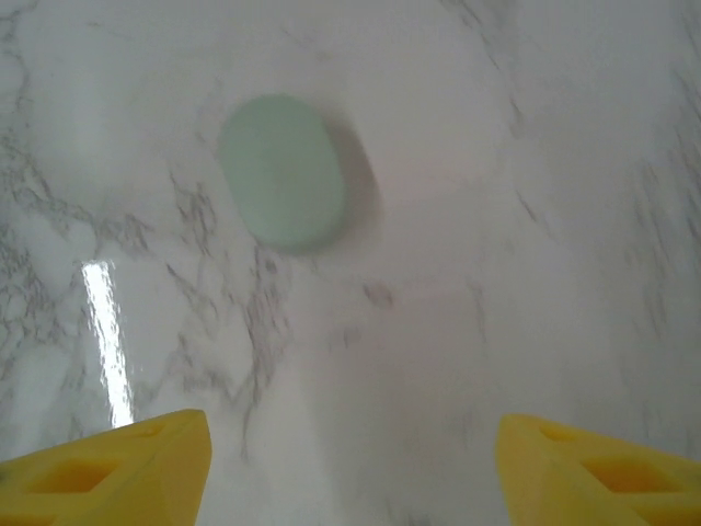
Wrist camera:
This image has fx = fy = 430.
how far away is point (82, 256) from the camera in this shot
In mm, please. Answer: 172 mm, roughly.
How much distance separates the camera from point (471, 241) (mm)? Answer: Around 174 mm.
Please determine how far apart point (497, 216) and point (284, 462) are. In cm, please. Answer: Roughly 12.6 cm.
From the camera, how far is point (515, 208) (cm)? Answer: I'd say 17.7 cm.
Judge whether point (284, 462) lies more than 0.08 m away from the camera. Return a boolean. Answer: True
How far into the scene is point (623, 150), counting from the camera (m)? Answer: 0.182 m or so.
